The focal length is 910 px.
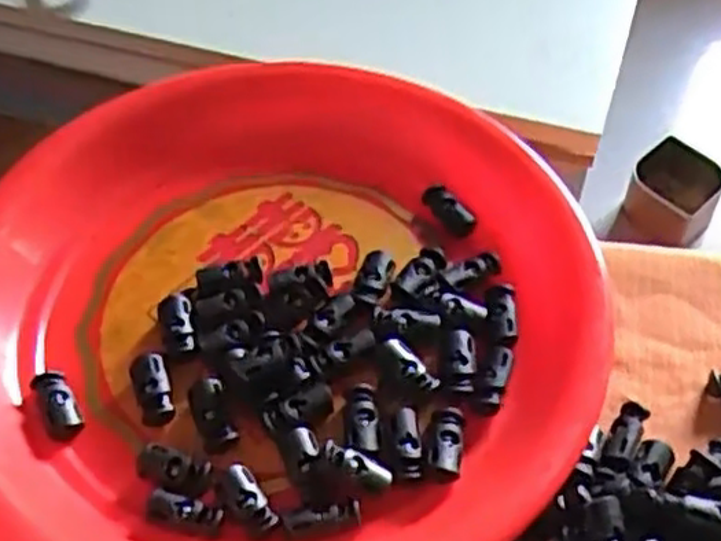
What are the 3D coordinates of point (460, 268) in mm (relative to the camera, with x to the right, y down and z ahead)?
(43, -1, 387)

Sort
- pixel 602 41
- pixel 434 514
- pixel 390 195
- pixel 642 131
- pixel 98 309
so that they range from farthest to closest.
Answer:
pixel 642 131 > pixel 602 41 > pixel 390 195 > pixel 98 309 > pixel 434 514

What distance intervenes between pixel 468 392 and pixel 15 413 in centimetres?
17.2

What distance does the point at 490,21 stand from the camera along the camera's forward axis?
0.62 m

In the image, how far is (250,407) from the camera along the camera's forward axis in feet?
1.12

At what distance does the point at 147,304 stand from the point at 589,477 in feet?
0.62

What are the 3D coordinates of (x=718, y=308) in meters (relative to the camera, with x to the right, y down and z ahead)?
(0.154, 0.016, 0.387)

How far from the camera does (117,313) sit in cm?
37.5

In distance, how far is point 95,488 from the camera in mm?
333

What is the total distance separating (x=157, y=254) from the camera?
39.1 centimetres

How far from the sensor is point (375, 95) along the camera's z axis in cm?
42.9

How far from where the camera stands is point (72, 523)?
0.32 meters

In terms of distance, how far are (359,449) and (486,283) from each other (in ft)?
0.32

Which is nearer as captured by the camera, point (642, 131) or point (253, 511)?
point (253, 511)

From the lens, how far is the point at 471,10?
0.59 m

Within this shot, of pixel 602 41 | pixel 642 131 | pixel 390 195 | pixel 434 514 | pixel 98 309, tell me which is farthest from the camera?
pixel 642 131

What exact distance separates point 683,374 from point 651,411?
0.02 m

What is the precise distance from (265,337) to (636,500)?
14.9 cm

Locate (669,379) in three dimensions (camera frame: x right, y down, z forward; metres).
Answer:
(0.124, 0.044, 0.362)

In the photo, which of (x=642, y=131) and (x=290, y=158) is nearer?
(x=290, y=158)

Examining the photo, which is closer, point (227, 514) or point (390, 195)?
point (227, 514)

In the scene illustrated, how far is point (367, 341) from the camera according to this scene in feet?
1.18

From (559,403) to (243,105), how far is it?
209 mm
